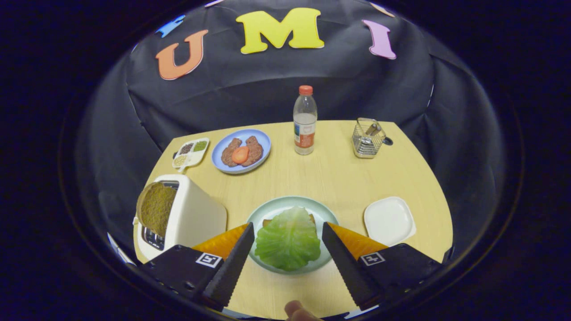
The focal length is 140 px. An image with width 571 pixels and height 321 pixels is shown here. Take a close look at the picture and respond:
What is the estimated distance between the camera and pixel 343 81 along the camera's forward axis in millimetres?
517

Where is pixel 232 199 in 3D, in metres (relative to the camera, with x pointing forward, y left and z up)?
(0.346, 0.152, -0.111)

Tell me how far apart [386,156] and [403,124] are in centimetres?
53.4

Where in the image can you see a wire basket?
(367, 138)

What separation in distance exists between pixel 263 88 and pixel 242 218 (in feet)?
1.911

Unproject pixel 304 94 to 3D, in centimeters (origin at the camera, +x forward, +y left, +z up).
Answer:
(29.2, -3.3, 18.1)

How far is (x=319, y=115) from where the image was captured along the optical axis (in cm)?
66.9

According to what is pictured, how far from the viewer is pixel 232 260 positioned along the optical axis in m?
0.070

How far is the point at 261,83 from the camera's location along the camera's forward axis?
0.526m

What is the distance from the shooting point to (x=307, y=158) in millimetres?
436

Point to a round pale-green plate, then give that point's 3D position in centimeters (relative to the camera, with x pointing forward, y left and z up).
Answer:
[267, 209], at (30.5, 4.9, -11.8)

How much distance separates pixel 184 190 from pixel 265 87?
56.8cm

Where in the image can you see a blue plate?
(241, 151)

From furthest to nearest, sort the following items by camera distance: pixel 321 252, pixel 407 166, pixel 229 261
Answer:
pixel 407 166 → pixel 321 252 → pixel 229 261

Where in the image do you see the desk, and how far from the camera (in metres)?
[339,178], 0.374 metres

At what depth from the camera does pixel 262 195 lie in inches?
13.86

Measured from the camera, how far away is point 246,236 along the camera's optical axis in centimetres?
11.4

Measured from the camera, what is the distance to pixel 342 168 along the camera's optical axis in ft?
1.301

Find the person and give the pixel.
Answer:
(297, 310)

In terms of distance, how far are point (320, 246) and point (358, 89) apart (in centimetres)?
72.6

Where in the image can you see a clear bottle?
(305,120)

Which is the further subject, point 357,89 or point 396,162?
point 357,89

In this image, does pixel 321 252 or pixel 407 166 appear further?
pixel 407 166
